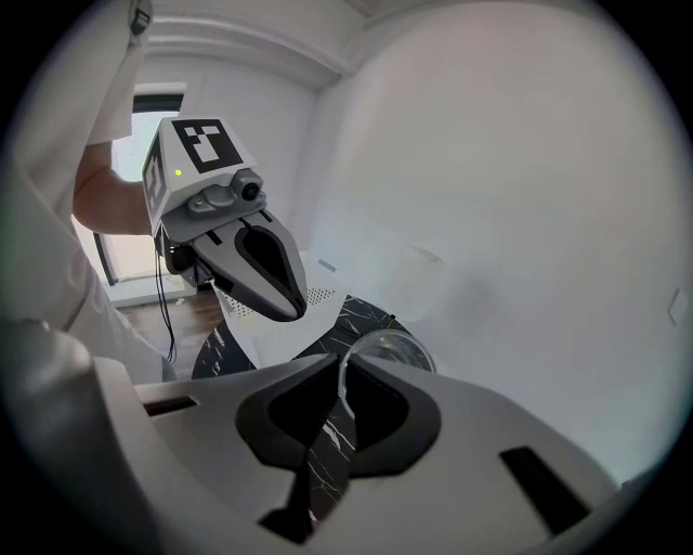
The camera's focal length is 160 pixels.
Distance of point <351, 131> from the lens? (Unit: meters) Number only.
0.795
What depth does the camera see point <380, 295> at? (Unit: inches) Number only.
19.1
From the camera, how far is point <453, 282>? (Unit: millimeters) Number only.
541
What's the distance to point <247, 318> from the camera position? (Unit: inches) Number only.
20.2
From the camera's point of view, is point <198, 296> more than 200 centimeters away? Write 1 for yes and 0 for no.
0
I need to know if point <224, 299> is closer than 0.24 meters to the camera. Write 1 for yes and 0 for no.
0
